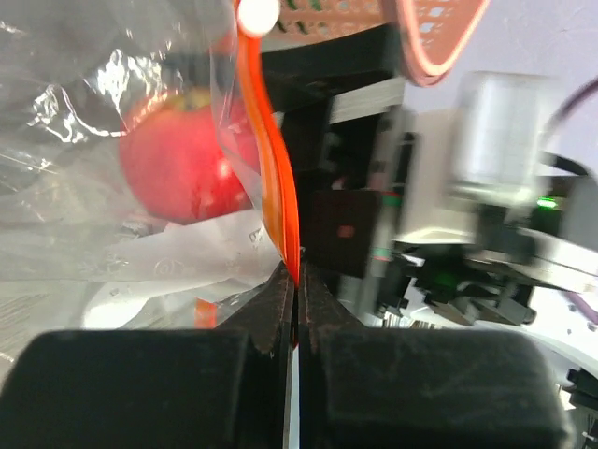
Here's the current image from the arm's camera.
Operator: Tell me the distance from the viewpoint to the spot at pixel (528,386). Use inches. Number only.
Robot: 1.2
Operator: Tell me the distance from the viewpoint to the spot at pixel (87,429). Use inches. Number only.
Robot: 1.1
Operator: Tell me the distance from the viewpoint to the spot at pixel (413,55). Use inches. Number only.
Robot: 9.2
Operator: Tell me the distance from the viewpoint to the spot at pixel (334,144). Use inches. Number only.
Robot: 7.8
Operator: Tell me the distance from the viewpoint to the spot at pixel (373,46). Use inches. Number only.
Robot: 6.2
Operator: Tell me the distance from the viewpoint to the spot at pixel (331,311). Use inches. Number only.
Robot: 3.6
